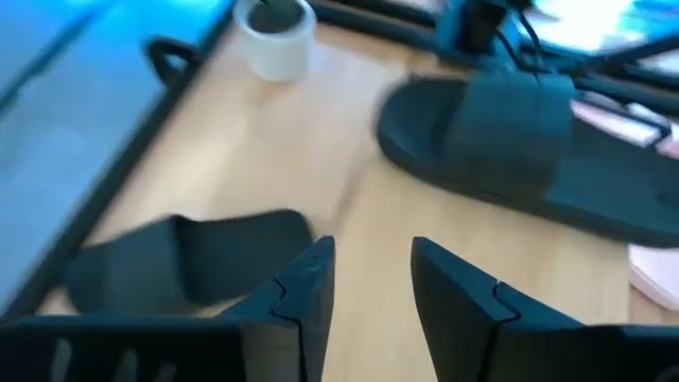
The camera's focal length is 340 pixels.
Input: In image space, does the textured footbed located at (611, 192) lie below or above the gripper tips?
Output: above
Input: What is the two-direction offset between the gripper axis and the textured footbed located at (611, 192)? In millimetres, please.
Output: 171 mm to the right and 21 mm down
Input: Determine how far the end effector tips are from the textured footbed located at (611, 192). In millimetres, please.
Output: approx. 211 mm
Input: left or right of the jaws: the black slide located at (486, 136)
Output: right
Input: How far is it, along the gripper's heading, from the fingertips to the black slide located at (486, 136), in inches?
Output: approx. 5.3 in
